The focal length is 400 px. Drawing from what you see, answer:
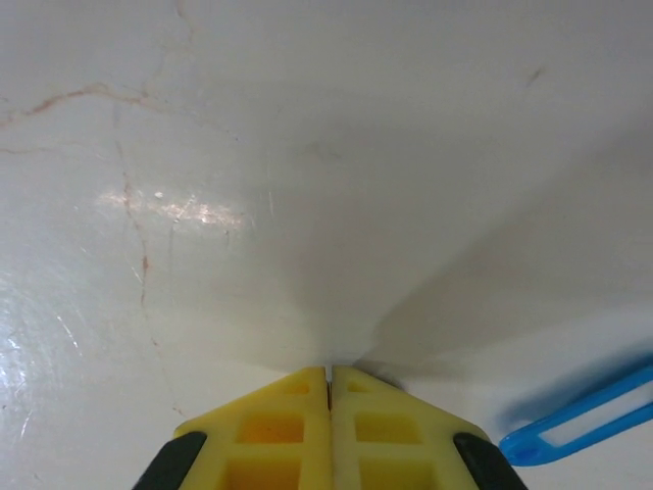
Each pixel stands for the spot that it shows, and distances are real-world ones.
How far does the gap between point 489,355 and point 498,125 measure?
0.052m

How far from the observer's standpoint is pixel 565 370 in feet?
0.298

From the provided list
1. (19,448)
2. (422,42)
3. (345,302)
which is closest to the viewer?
(422,42)

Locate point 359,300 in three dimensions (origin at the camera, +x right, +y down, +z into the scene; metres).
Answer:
(0.007, 0.012, 0.086)

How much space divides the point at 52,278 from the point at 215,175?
4.8 centimetres

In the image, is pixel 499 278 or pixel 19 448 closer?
pixel 499 278

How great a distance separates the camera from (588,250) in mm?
76

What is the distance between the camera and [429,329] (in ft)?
0.289

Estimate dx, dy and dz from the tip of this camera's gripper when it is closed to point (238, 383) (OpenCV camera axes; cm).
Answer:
(-2.3, 0.1, 0.8)

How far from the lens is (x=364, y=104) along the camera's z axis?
6.6cm

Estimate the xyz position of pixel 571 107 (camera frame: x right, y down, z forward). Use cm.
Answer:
(3.9, -2.2, 6.3)

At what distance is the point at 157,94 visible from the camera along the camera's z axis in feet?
0.221

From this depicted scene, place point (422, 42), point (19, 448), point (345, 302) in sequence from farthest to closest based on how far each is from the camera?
1. point (19, 448)
2. point (345, 302)
3. point (422, 42)

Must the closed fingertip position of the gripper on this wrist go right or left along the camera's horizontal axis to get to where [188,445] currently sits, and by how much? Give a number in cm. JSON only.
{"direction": "left", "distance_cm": 2.2}

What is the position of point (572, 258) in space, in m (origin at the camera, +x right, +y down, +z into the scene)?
(0.048, 0.003, 0.077)

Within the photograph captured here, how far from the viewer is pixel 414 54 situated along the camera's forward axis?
0.061 meters

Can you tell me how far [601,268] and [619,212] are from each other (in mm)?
12

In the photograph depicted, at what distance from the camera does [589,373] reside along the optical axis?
0.297 ft

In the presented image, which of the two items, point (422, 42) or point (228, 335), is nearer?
point (422, 42)

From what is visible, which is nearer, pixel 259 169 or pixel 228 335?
pixel 259 169

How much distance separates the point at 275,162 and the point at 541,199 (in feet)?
0.157

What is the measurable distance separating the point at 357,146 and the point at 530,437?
0.280ft

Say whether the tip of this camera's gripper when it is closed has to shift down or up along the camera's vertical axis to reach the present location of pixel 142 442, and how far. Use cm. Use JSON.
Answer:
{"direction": "down", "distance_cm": 2.5}

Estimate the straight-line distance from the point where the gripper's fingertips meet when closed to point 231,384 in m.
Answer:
0.026

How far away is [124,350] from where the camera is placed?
99 millimetres

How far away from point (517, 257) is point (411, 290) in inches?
0.84

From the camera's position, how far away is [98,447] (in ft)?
0.395
